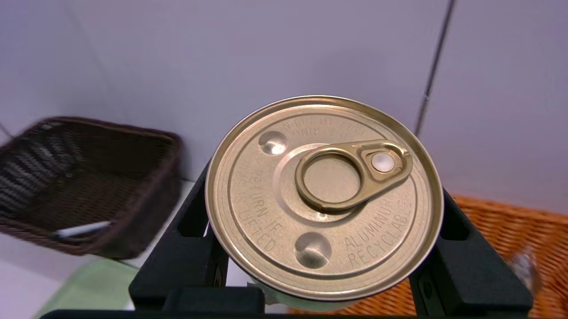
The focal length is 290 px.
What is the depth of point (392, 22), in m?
0.239
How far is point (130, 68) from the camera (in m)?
0.377
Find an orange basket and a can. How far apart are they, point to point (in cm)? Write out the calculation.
Orange basket: at (517, 228), depth ≈ 31.1 cm
Can: at (324, 196), depth ≈ 7.9 cm
Difference in the image plane ≈ 25.0 cm
Depth difference = 31.1 - 7.9 = 23.2 cm
Distance = √(difference in the image plane² + depth difference²) = √(25.0² + 23.2²) = 34.1 cm
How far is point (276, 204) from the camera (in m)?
0.080
